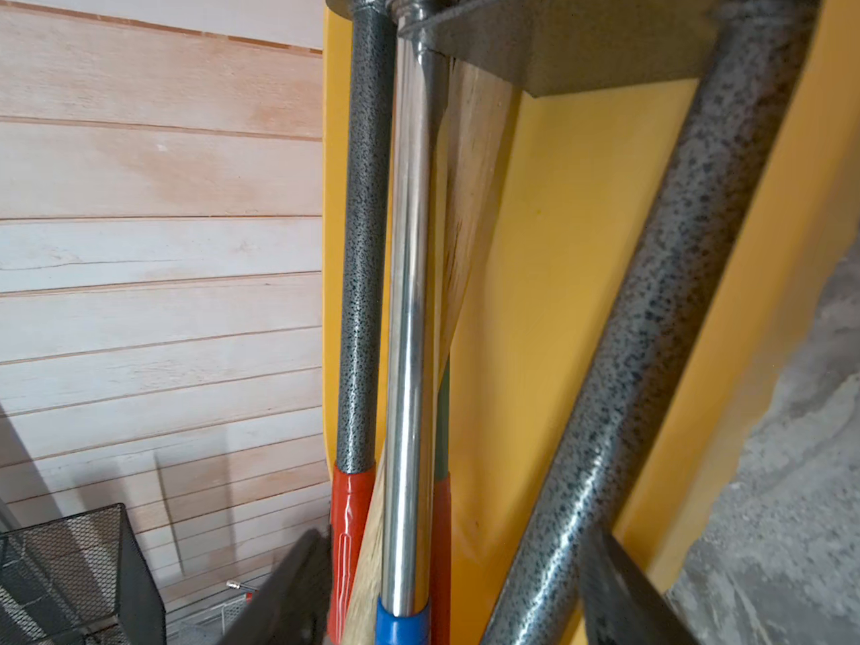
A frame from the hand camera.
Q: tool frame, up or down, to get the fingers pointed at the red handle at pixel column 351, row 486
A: It's down in the gripper's frame.
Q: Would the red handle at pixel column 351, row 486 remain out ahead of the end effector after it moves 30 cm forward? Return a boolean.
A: false
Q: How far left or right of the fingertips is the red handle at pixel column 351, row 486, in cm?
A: Something like 6.2 cm to the left.
